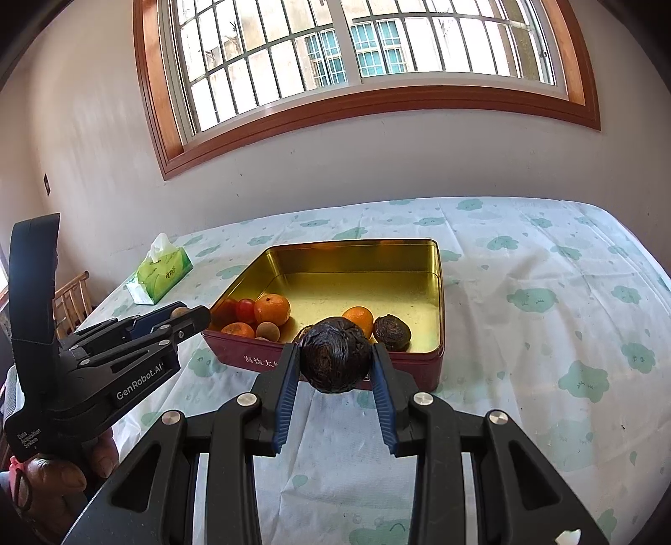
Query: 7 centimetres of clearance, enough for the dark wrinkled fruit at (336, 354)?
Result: yes
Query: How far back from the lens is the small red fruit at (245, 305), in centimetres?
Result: Looks like 30 centimetres.
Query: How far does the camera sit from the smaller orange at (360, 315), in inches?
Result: Depth: 9 inches.
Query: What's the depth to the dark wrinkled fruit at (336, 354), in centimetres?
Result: I'd say 11 centimetres.
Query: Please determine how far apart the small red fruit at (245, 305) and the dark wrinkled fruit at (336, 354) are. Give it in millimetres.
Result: Close to 222 millimetres.
